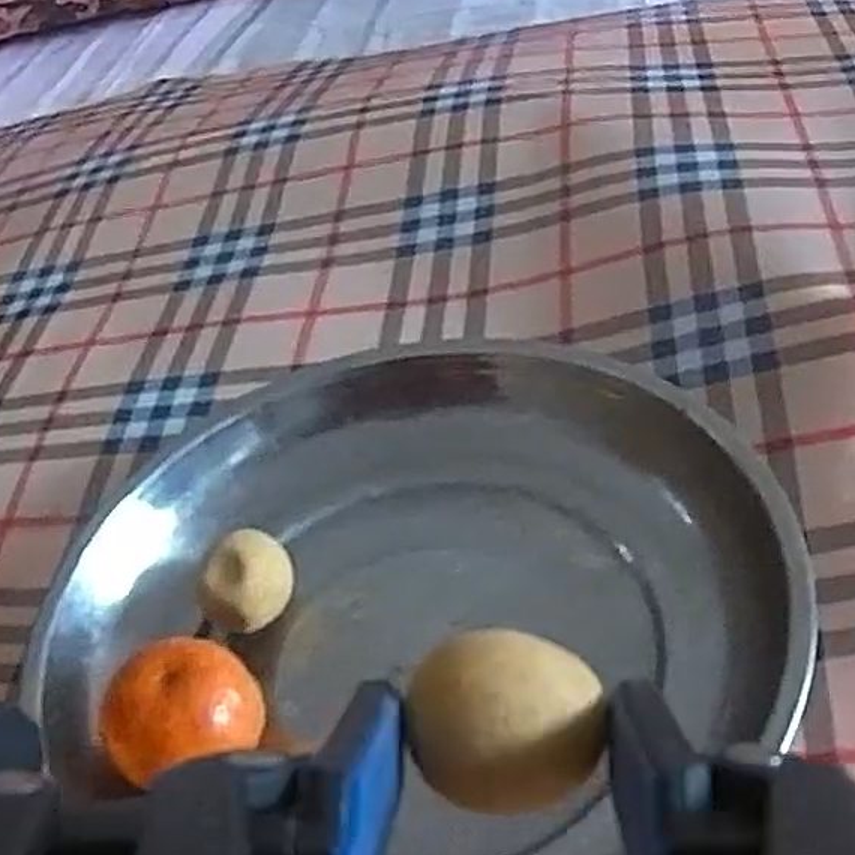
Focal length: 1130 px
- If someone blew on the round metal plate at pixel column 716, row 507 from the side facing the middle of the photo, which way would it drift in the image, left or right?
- Right
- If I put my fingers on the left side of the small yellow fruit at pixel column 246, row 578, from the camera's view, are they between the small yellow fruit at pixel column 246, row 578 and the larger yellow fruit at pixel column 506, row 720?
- No
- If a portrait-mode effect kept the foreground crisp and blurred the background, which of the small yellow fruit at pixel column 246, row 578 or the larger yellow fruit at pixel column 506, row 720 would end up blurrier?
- The small yellow fruit
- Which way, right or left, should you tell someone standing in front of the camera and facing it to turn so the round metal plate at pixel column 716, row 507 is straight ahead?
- Left
